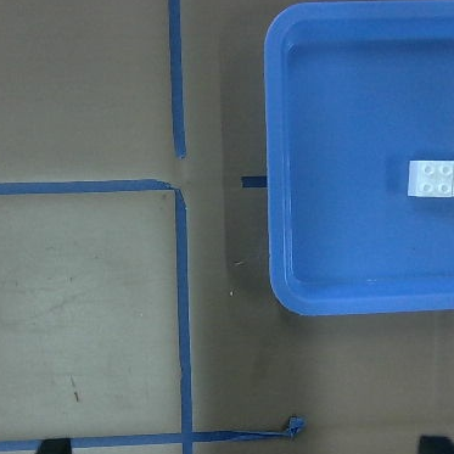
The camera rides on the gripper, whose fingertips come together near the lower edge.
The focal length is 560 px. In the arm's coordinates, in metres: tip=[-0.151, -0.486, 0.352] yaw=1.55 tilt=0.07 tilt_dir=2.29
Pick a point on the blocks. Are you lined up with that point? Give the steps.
Blocks: pixel (450, 178)
Spot straight below the gripper: (200, 278)
Gap right in the image ≈ 0.221 m
Gap up in the image ≈ 0.087 m
Image right, in the arm's axes = (cos(yaw), sin(yaw)) = (cos(1.55), sin(1.55)) = (0.021, 1.000)
Image up, in the arm's axes = (-sin(yaw), cos(yaw)) = (-1.000, 0.021)
Move = gap right × image right + gap up × image up = 0.221 × (0.021, 1.000) + 0.087 × (-1.000, 0.021) = (-0.082, 0.223) m
Target = tip + move = (-0.151, -0.486) + (-0.082, 0.223) = (-0.233, -0.263) m
Distance to move = √((-0.082)² + 0.223²) = 0.238 m
Lined up (within 0.02 m)? 0.238 ≥ 0.02, so no
